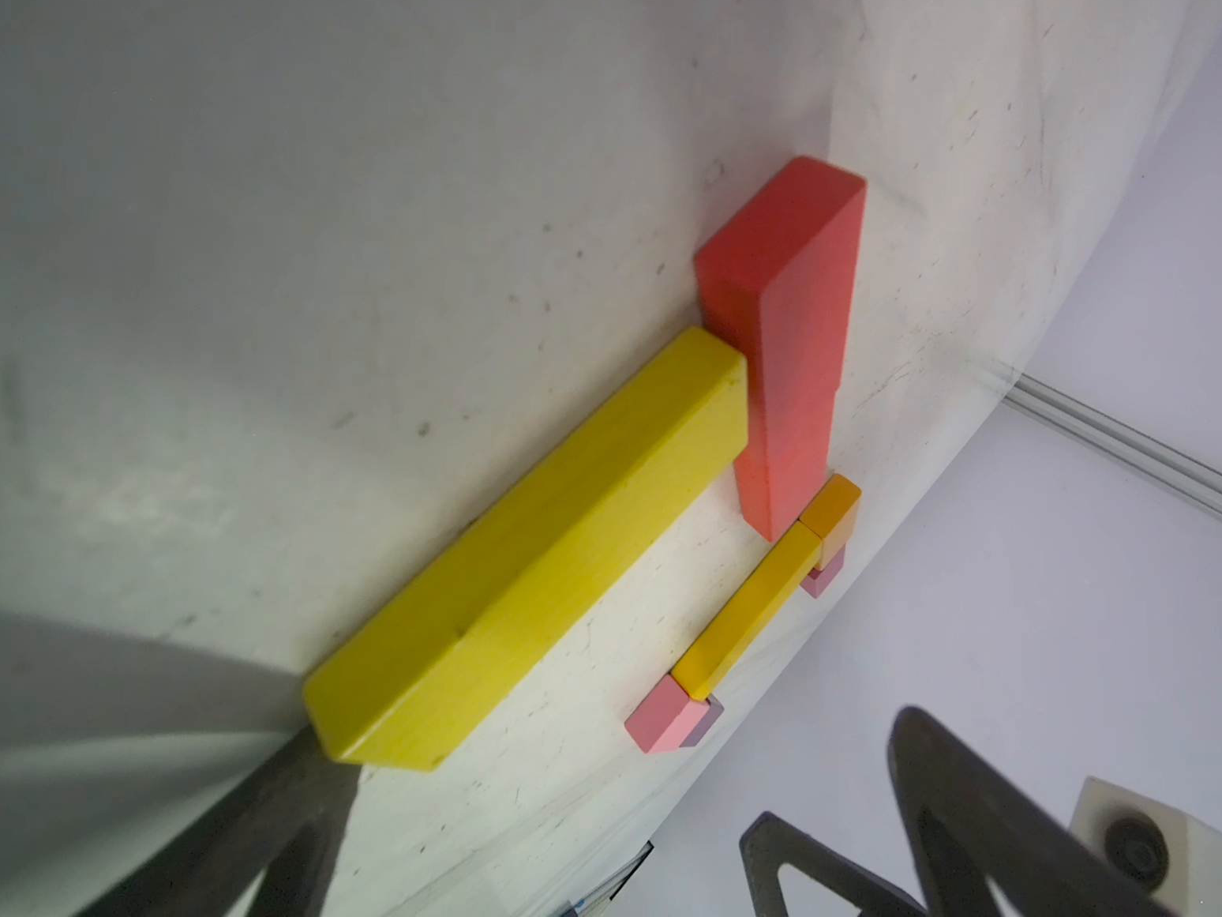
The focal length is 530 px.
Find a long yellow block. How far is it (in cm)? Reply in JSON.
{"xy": [440, 655], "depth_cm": 8.1}
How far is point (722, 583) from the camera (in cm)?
22.5
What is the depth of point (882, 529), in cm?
53.8
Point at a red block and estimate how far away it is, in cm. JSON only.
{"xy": [777, 267], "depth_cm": 8.7}
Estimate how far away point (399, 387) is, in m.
0.07
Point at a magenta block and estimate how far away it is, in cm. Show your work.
Position in the image: (666, 717)
Endpoints: (641, 748), (685, 693)
Size in pixels = sqrt((685 - 641)^2 + (748 - 693)^2) = 70 px
Physical size ≈ 2.9 cm
Distance from the camera = focal length * physical size / size in pixels = 530 * 2.9 / 70 = 22.0 cm
